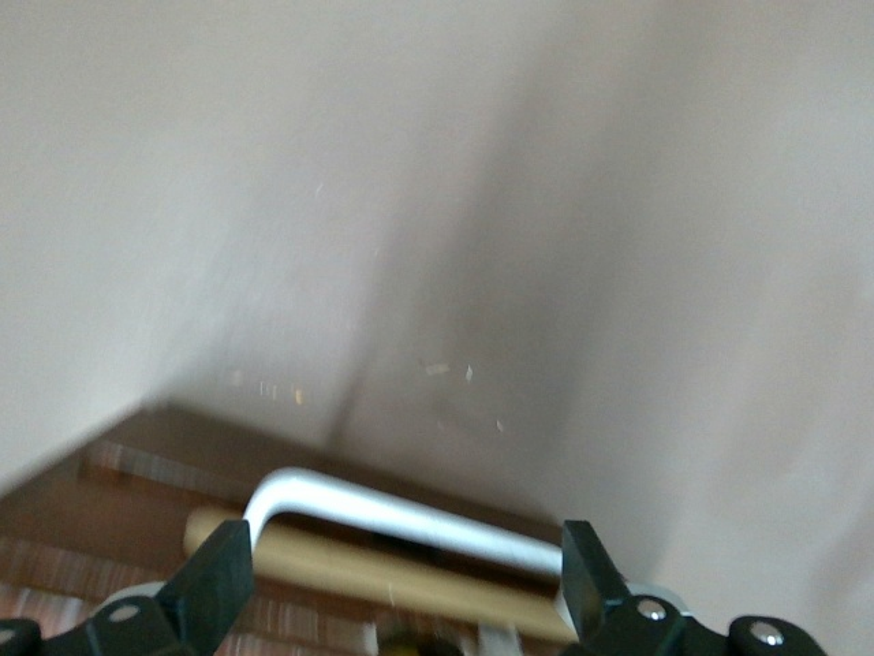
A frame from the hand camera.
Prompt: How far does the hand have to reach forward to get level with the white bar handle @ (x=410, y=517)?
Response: 3.0 in.

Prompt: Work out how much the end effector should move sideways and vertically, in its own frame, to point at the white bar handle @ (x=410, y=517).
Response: Left: 0.2 in and down: 1.1 in.

